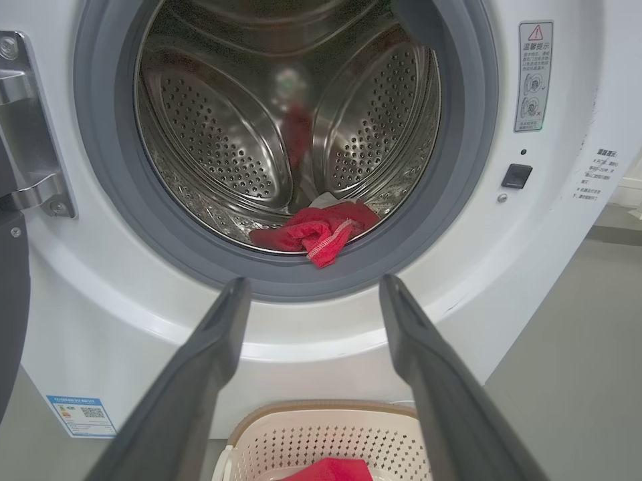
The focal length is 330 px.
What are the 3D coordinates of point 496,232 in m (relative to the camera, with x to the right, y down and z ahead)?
(0.181, -0.008, 0.341)

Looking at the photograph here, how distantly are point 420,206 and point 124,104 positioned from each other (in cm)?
28.3

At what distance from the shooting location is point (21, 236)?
0.238m

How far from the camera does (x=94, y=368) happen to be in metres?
0.370

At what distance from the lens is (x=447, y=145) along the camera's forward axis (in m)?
0.306

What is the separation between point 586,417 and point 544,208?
613 millimetres

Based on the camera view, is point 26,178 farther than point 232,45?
No

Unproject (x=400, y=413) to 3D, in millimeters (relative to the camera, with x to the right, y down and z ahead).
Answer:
(112, 245, 446)

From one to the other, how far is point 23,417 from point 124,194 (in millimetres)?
498

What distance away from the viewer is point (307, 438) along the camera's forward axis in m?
0.463

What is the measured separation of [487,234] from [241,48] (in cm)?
48.1

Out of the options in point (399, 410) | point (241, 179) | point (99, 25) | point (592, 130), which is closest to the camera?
point (99, 25)

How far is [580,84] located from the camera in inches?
10.39

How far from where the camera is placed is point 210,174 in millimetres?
649

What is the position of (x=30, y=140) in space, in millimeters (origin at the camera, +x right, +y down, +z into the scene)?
(-224, -78, 243)

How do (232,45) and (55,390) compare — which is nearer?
(55,390)

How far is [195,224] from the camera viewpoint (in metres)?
0.372

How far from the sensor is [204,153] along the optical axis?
637mm

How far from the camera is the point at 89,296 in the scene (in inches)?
12.36

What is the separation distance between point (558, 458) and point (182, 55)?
0.967 metres

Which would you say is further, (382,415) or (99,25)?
(382,415)

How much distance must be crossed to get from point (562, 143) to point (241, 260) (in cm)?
33.5

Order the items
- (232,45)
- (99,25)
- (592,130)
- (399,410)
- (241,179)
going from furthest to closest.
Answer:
(241,179) → (232,45) → (399,410) → (592,130) → (99,25)
